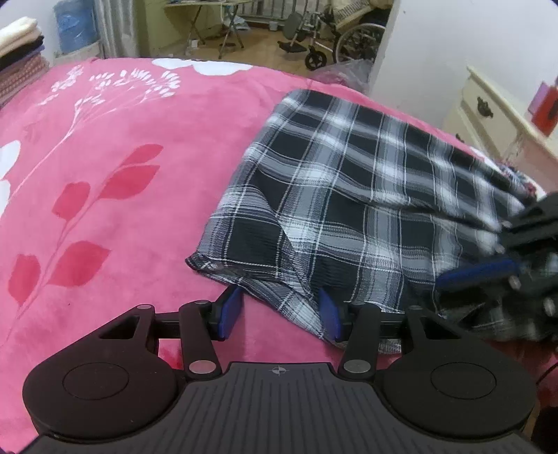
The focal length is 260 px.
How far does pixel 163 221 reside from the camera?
18.3 centimetres

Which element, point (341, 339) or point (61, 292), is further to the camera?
point (61, 292)

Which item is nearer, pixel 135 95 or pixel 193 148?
pixel 193 148

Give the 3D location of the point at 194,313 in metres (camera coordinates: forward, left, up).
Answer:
(0.095, 0.034, -0.033)

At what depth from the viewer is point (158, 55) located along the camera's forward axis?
1.49m

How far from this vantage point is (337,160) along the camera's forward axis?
220 mm

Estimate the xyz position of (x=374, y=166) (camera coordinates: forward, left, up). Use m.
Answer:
(0.230, -0.089, 0.060)

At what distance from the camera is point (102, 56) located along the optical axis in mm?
1076

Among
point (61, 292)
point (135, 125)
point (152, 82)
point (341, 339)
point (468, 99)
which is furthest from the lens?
point (468, 99)

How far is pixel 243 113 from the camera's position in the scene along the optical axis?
0.881 feet

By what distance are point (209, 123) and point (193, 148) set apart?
4.3 cm

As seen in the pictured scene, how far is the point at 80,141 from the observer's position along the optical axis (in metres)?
0.22

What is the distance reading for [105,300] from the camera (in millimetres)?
143

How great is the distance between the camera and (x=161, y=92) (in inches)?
11.31

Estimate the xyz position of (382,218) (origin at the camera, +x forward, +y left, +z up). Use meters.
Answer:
(0.192, -0.080, 0.009)

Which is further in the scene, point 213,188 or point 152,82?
point 152,82

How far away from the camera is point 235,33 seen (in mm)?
1750

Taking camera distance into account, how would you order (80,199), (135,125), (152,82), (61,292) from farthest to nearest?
(152,82)
(135,125)
(80,199)
(61,292)

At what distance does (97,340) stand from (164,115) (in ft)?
0.88

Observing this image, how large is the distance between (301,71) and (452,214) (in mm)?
1706

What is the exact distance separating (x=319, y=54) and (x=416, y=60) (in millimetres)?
798

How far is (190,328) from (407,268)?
0.489 ft

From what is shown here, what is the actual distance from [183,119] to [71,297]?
0.691ft
